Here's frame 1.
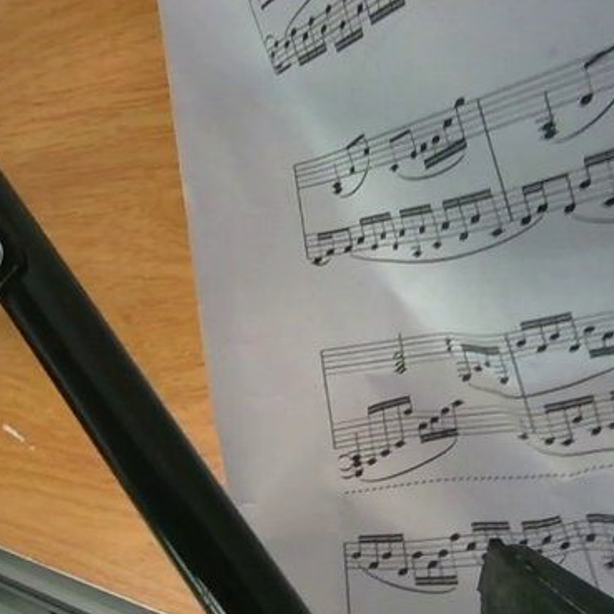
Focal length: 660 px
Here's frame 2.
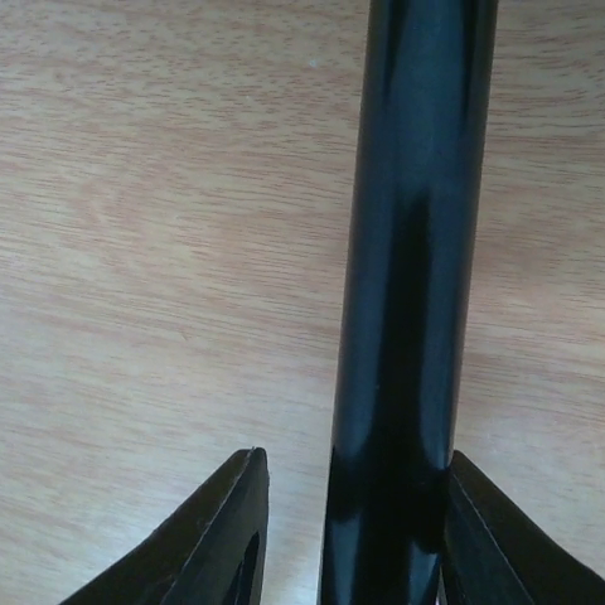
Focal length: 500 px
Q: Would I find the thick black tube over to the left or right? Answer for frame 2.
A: right
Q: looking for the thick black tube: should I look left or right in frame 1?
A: left
